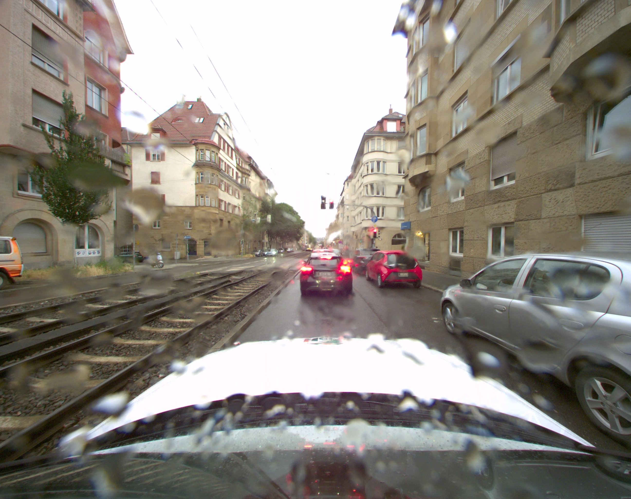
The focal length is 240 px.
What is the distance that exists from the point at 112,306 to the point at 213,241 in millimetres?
31851

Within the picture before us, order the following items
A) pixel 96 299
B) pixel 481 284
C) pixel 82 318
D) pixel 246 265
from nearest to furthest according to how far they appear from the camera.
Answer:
pixel 481 284 < pixel 82 318 < pixel 96 299 < pixel 246 265

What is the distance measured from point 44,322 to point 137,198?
120ft

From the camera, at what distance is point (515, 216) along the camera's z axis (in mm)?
8275

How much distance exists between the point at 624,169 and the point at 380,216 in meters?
28.9

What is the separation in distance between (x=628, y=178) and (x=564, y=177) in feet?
4.74

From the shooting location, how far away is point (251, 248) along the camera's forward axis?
55191mm

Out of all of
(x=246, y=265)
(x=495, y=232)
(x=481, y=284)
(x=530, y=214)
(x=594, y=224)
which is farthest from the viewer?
(x=246, y=265)

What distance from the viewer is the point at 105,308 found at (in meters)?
5.87

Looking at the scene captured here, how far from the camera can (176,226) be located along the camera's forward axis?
34473 millimetres

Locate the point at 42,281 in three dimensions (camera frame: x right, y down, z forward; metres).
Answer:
(-11.99, 1.42, 10.22)

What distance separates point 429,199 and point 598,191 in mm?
10925

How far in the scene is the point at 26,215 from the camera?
13008 mm

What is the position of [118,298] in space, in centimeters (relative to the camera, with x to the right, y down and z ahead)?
(-656, 163, 770)

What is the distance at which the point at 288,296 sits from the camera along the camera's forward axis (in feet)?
24.7

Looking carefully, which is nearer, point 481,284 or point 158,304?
point 481,284

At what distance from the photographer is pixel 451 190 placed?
12522 millimetres

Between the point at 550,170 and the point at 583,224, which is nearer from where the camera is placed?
the point at 583,224

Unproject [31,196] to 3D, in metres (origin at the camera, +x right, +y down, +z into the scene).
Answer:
(-16.05, -2.81, 13.11)

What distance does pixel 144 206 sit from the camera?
3449cm

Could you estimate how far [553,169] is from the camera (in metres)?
6.89

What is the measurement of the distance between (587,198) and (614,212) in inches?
23.8

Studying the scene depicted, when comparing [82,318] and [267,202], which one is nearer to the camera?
[82,318]
